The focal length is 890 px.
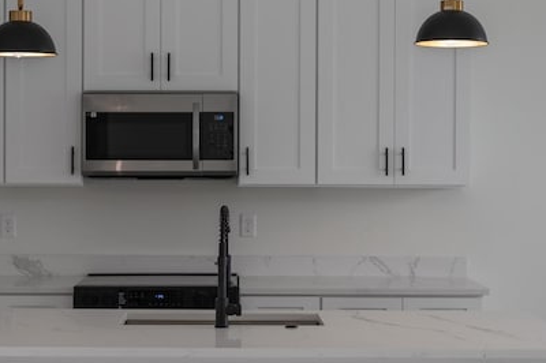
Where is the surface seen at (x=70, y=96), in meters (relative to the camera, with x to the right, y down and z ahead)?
(-0.96, -0.41, 4.20)

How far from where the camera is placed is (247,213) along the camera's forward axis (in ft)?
15.0

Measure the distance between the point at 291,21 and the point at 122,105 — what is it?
90cm

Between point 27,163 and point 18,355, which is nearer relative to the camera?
point 18,355

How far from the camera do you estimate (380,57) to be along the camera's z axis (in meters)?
4.25

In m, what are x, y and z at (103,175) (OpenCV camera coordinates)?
(-0.80, -0.03, 4.18)

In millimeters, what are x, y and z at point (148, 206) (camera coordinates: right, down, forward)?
(-641, 130, 4549)

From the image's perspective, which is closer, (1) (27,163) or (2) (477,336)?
(2) (477,336)

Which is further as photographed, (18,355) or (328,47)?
(328,47)

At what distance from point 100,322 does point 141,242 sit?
5.26 feet

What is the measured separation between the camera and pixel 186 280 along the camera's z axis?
4260 mm

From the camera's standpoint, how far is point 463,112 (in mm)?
4253

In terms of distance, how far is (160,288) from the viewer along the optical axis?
402 centimetres

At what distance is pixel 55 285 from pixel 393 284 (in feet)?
5.28

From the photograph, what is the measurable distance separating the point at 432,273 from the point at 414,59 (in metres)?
1.11

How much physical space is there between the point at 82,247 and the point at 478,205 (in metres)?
2.04

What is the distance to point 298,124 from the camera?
4.26 metres

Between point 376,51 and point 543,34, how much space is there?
37.7 inches

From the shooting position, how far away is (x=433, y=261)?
460 cm

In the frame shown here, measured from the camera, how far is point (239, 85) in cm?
424

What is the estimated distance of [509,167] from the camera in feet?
15.1
